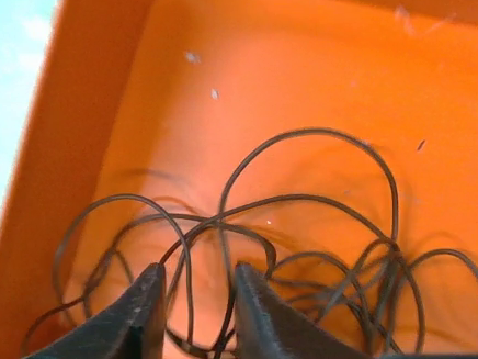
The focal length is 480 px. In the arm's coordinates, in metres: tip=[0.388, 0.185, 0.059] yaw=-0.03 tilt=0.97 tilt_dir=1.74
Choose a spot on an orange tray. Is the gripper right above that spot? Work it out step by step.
Orange tray: at (59, 172)
Spot straight below the gripper: (228, 266)
Error right in the image: about -0.054 m
Error up in the image: about 0.034 m
Image right, in the arm's axes = (cos(yaw), sin(yaw)) = (cos(-0.03), sin(-0.03)) = (1.000, -0.030)
Image up, in the arm's axes = (-sin(yaw), cos(yaw)) = (0.030, 1.000)
Move = error right * image right + error up * image up = -0.054 * (1.000, -0.030) + 0.034 * (0.030, 1.000) = (-0.053, 0.036) m
Target = tip + move = (0.388, 0.185) + (-0.053, 0.036) = (0.335, 0.221) m
Length of the move = sqrt((-0.053)^2 + 0.036^2) = 0.064 m
Lined up (within 0.02 m)? 0.064 >= 0.02, so no
